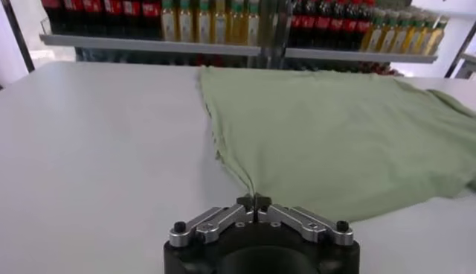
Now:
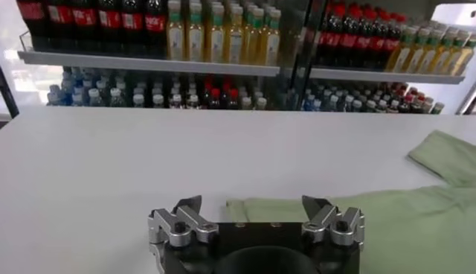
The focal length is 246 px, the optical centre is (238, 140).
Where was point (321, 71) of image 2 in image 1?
[298, 51]
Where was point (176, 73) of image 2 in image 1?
[171, 53]
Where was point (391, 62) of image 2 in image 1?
[365, 42]
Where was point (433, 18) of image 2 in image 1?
[412, 4]
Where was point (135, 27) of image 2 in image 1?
[134, 13]
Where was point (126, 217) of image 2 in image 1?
[111, 112]
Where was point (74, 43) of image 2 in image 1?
[84, 27]
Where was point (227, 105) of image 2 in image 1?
hidden
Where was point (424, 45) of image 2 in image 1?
[395, 27]
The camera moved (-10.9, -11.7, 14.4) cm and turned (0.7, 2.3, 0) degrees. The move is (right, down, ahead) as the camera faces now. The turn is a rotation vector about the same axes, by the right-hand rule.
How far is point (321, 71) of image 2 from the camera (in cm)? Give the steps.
In image 1: (298, 51)
Lens distortion: small
Without the rotation = (298, 51) rotated by (-0.7, -2.3, 0) degrees = (287, 55)
Shift in x = 287 - 321 = -34 px
Pixels from centre = 287 - 238 = 49 px
Depth = (focal length * move right - pixels from centre * move ahead) / shift = (246 * (-10.9) - 49 * 14.4) / (-34) = (-2681.4 - 705.6) / (-34) = -3387 / (-34) = 99.6 cm
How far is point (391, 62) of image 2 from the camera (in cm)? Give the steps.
In image 1: (365, 42)
Lens distortion: small
Without the rotation = (365, 42) rotated by (-0.7, -2.3, 0) degrees = (352, 47)
Shift in x = 352 - 391 = -39 px
Pixels from centre = 352 - 238 = 114 px
Depth = (focal length * move right - pixels from centre * move ahead) / shift = (246 * (-10.9) - 114 * 14.4) / (-39) = (-2681.4 - 1641.6) / (-39) = -4323 / (-39) = 110.8 cm
